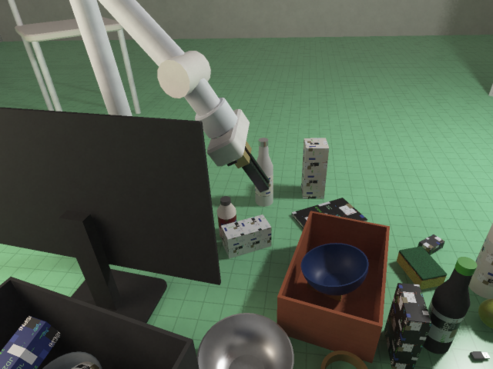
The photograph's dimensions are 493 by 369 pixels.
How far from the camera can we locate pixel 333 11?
340.6cm

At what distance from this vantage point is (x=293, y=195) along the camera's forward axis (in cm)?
119.7

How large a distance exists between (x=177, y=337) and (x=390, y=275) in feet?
1.958

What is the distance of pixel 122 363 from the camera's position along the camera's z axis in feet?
2.121

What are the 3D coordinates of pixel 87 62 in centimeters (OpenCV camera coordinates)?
(-138.6, -106.4, 301.1)

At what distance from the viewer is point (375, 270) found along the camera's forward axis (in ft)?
2.939

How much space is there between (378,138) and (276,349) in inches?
44.40

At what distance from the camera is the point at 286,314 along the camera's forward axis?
0.714 meters

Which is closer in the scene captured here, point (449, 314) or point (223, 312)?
point (449, 314)

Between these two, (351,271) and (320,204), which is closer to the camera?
(351,271)

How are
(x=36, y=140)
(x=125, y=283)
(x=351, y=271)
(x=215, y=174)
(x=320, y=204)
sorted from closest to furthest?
(x=36, y=140) < (x=351, y=271) < (x=125, y=283) < (x=320, y=204) < (x=215, y=174)

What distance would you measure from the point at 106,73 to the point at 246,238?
0.527 metres

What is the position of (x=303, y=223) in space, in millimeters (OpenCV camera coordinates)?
(175, 118, 1052)

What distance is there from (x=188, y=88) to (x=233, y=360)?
543mm

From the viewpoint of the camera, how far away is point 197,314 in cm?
81.0

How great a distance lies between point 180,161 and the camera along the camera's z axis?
1.838 feet

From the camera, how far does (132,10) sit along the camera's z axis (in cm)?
57.3
